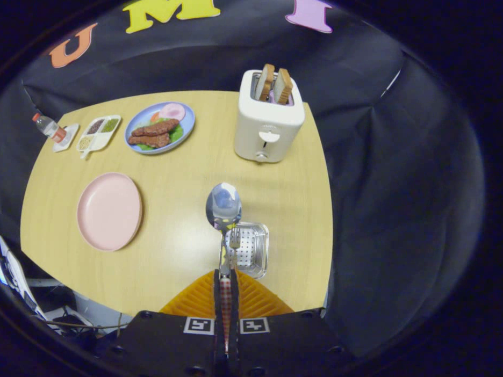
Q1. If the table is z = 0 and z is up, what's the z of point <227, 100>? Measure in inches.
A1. about 0.6 inches

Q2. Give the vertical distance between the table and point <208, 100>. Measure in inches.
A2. about 0.6 inches

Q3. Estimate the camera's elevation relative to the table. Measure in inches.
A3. about 14.2 inches

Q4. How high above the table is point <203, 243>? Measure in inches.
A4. about 0.0 inches

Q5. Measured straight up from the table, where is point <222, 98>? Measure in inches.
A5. about 0.7 inches

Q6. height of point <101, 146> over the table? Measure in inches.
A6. about 0.9 inches

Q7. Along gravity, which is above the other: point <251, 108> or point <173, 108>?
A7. point <251, 108>

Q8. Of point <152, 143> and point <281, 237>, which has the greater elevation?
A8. point <152, 143>

